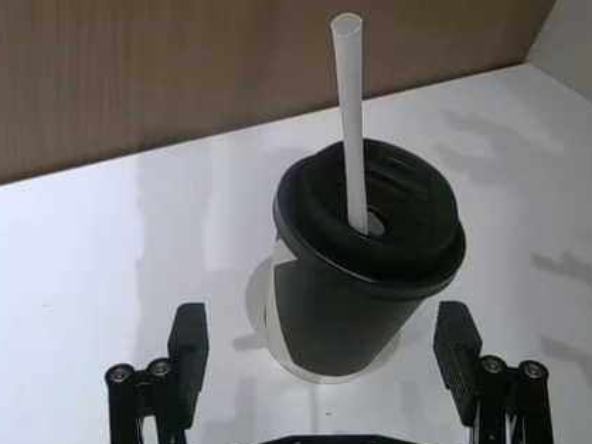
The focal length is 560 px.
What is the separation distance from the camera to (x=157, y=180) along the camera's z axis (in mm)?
384

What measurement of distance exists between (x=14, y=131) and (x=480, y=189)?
0.368 meters

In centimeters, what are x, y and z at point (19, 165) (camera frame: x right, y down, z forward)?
(-17.3, -3.5, 34.7)

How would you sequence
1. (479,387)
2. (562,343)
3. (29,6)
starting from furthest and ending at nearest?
(562,343), (29,6), (479,387)

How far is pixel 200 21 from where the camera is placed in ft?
1.195

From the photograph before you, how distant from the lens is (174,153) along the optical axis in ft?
1.344

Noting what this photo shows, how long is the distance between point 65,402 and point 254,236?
154 mm

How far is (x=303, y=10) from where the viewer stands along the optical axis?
42.1 cm

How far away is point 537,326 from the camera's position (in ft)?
1.226

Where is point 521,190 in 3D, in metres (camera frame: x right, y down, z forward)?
(0.207, -0.029, 0.507)

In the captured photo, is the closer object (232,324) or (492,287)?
(232,324)

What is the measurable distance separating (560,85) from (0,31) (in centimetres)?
68.8

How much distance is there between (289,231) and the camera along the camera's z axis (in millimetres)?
229

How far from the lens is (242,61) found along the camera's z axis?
1.368 feet

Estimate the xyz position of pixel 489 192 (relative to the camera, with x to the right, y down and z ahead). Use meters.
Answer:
(0.171, -0.026, 0.489)

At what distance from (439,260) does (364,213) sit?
0.039 metres

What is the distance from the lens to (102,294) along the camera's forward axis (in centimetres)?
30.3

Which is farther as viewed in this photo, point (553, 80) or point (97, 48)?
point (553, 80)

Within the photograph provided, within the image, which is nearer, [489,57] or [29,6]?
[29,6]

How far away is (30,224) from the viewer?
32.6cm

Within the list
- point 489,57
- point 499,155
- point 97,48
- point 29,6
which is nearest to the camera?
point 29,6

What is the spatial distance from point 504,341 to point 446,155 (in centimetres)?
21.1

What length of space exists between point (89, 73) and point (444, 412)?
28.4cm
